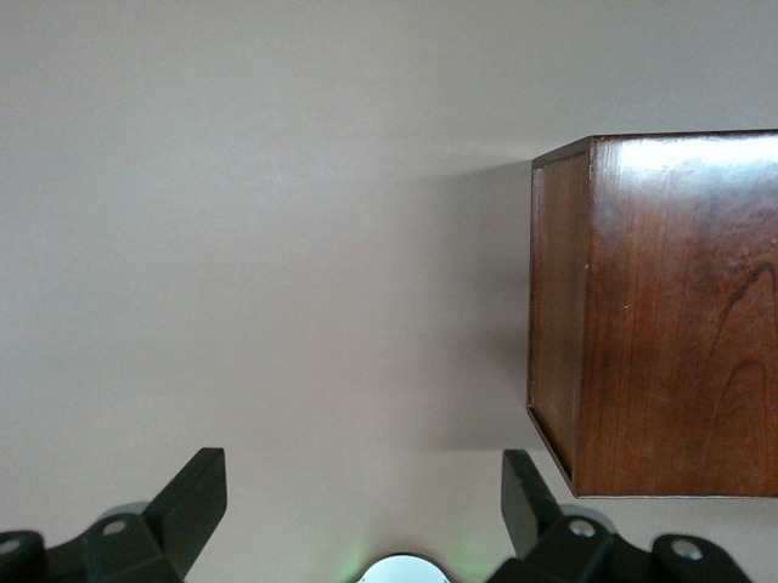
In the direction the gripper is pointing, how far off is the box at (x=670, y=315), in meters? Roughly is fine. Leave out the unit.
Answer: 0.26
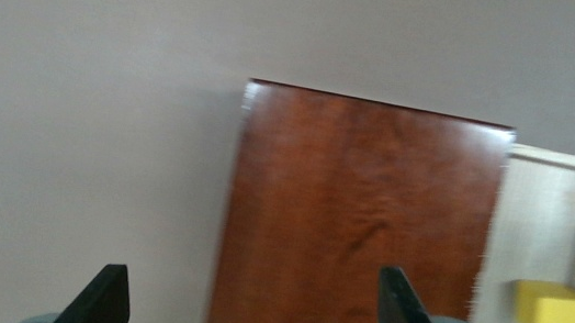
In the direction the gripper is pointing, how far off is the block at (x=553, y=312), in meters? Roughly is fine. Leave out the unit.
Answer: 0.25
